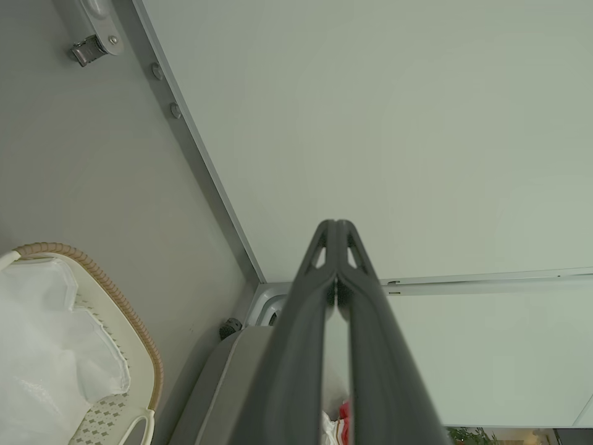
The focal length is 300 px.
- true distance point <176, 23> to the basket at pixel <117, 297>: 51cm
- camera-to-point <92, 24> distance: 49cm
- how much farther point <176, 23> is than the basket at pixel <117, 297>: 18cm
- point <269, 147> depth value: 69cm
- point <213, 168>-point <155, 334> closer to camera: point <155, 334>
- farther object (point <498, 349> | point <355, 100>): point <498, 349>
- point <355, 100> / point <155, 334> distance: 63cm
